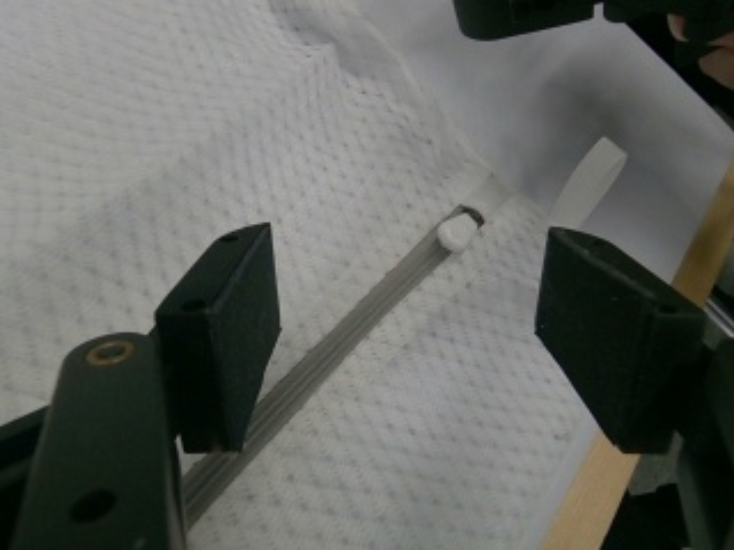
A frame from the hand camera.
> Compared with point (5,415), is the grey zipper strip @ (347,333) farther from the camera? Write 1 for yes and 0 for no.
1
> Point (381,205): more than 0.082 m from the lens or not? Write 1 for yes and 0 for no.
1
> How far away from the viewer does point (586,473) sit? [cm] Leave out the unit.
17
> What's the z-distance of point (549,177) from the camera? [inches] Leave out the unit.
9
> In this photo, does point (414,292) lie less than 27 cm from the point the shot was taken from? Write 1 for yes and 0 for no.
1
